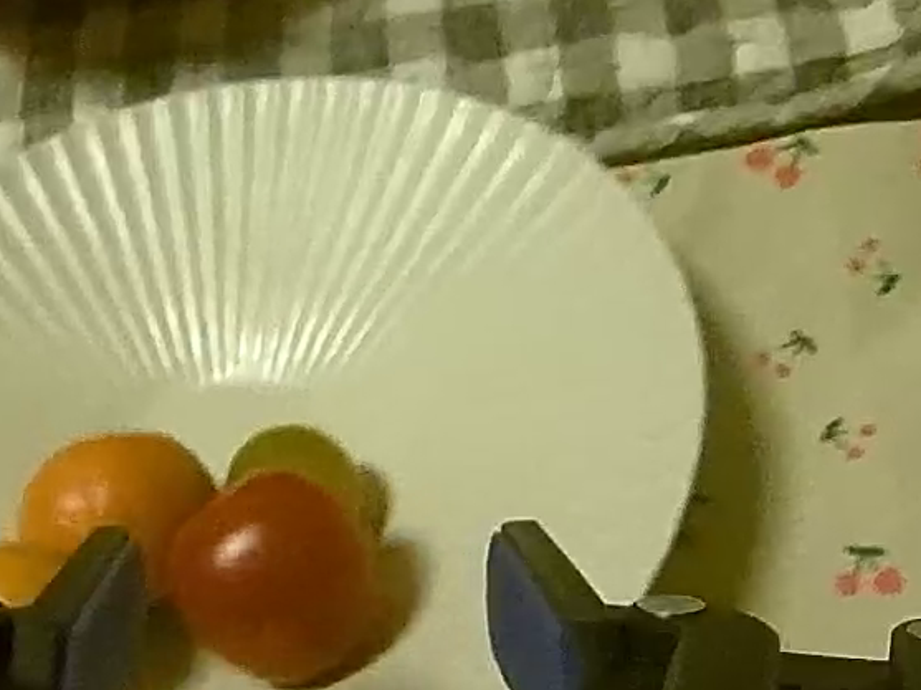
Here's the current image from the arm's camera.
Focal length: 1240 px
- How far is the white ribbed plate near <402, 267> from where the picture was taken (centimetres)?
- 28.9 cm
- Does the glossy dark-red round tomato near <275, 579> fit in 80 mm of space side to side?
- yep
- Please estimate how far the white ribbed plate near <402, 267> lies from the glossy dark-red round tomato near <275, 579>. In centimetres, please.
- 9.8 cm
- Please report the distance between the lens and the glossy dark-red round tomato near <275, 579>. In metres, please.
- 0.213 m
